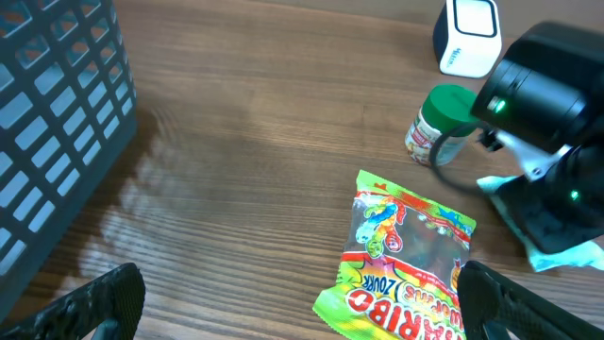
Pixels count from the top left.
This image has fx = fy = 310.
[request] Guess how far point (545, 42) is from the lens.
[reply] About 17.4 cm from the camera.
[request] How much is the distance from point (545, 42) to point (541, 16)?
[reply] Close to 59.5 cm.
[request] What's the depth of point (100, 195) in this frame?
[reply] 32.7 cm or so.
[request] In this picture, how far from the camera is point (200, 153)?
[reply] I'd say 37.4 cm.
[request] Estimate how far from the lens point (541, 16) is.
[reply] I'd estimate 60.5 cm.
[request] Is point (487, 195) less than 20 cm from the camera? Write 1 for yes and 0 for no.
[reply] 0
